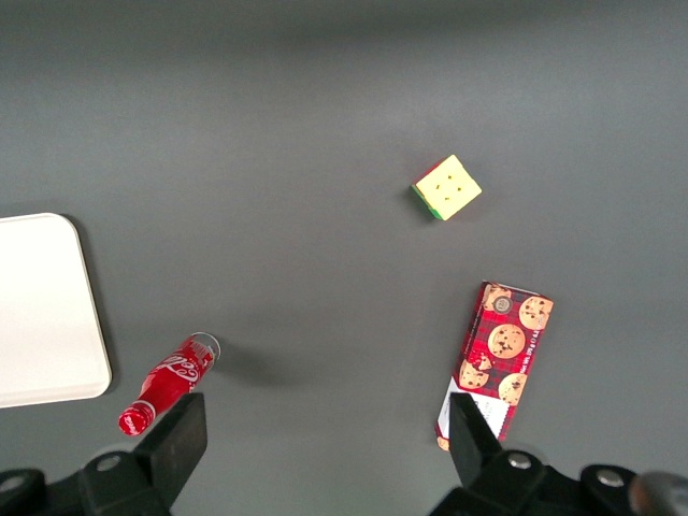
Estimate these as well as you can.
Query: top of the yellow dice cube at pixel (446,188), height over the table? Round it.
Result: It reaches 6 centimeters.
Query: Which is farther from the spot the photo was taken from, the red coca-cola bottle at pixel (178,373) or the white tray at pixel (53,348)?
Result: The white tray.
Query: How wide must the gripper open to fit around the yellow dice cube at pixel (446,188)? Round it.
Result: I'd estimate 6 centimeters.
